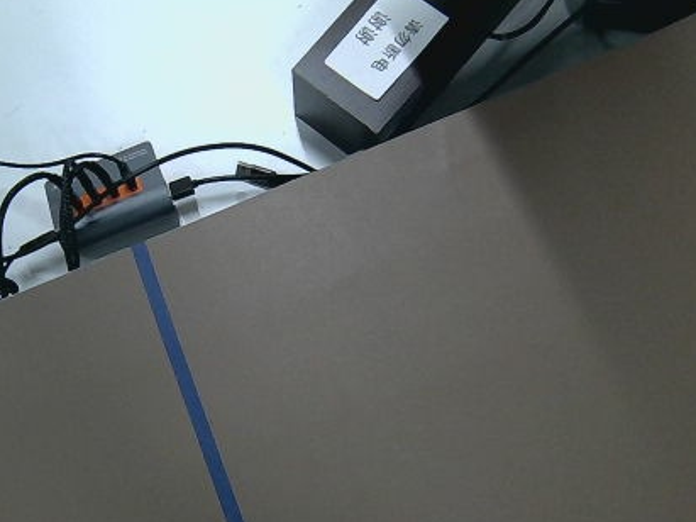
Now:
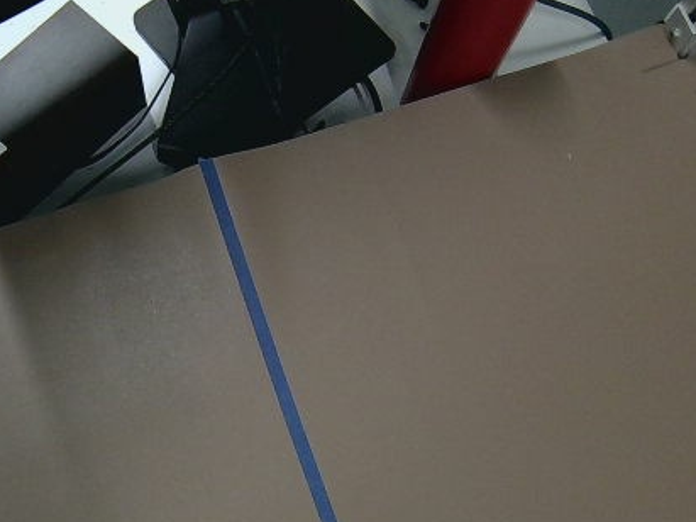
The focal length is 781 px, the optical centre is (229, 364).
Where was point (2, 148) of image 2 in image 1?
[443, 18]
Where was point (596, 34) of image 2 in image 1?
out of view
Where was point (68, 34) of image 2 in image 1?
out of view
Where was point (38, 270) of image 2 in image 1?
[538, 144]
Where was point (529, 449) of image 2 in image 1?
out of view
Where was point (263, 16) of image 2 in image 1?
out of view
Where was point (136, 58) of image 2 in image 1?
out of view
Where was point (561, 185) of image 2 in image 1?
out of view
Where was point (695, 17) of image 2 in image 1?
out of view
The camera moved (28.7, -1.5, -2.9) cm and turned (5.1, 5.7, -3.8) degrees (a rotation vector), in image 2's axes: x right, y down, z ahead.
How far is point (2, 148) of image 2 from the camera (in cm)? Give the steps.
Same point in image 1: (443, 18)
Lens distortion: small
Without the rotation = (443, 18) rotated by (-5.1, -5.7, 3.8) degrees = (375, 116)
Shift in x = 375 − 2 = 373 px
Pixels from centre = 375 − 229 = 146 px
Depth = (focal length × move right − pixels from centre × move ahead) ÷ shift = (781 × 28.7 − 146 × (-2.9)) ÷ 373 = (22414.7 − (-423.4)) ÷ 373 = 22838.1 ÷ 373 = 61.2 cm
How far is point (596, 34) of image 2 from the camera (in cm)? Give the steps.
Same point in image 1: out of view, so can't triangulate
Depth ≈ 69.8 cm
